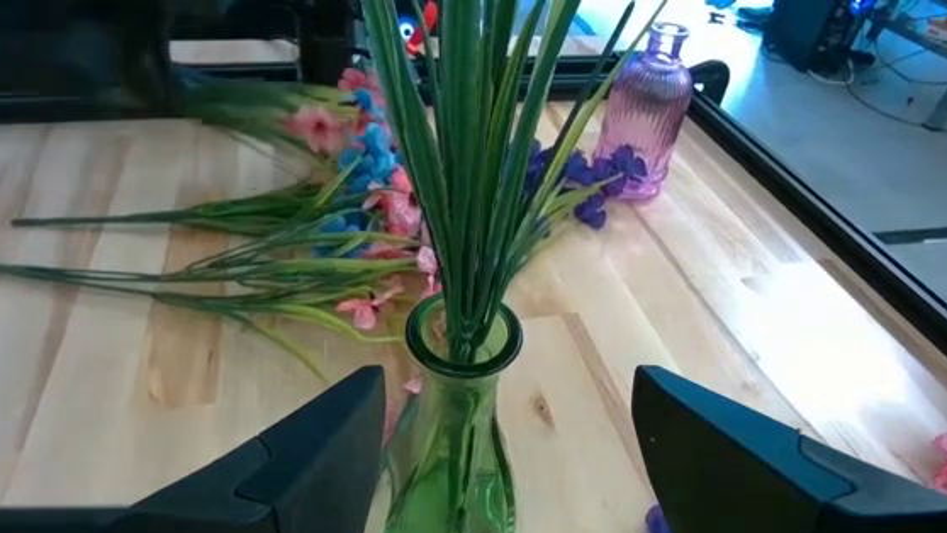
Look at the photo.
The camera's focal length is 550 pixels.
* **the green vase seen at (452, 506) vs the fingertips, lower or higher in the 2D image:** lower
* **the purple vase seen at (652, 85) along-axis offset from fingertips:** 34.2 cm
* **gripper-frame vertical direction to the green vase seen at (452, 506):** down
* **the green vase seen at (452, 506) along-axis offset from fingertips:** 7.5 cm
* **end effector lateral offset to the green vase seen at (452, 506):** left 1.8 cm
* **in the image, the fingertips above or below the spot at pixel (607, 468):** above
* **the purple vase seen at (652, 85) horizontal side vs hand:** right
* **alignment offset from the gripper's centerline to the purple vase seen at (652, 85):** right 12.4 cm / up 6.0 cm
